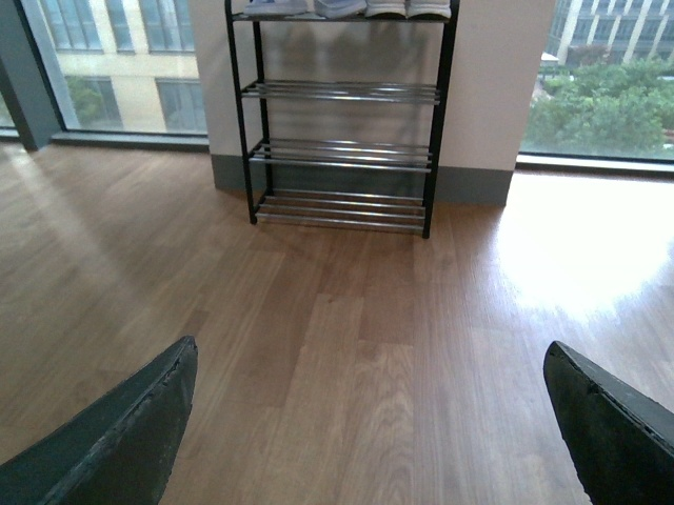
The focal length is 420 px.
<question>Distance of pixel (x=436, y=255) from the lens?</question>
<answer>1.076 meters.</answer>
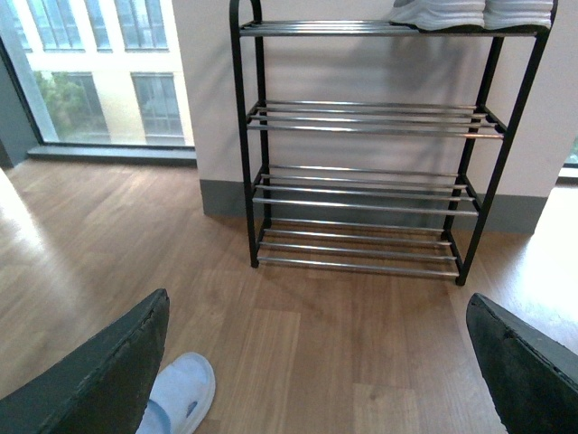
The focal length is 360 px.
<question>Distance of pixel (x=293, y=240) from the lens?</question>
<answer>0.989 meters.</answer>
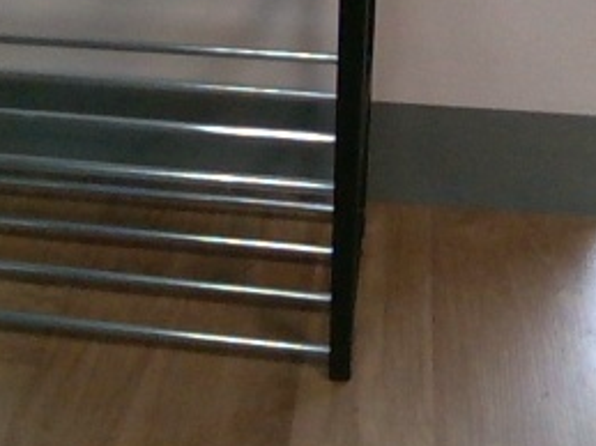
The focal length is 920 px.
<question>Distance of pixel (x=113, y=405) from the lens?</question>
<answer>0.722 meters.</answer>
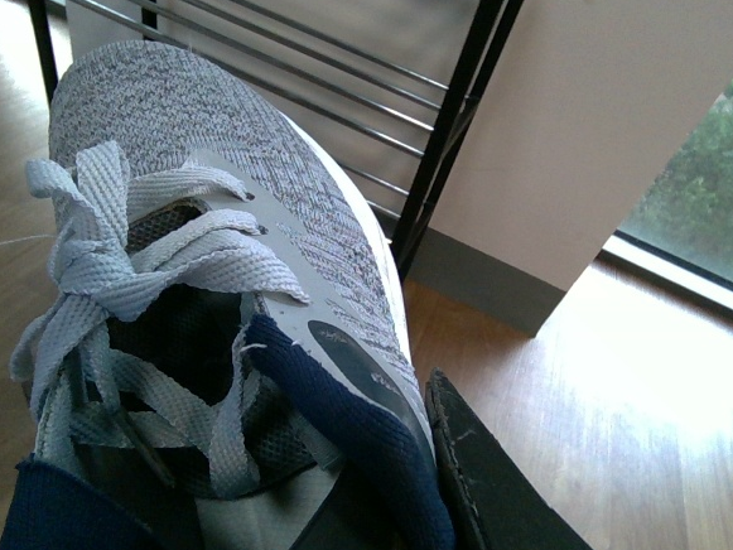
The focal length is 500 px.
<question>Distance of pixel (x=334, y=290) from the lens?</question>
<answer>0.102 meters.</answer>
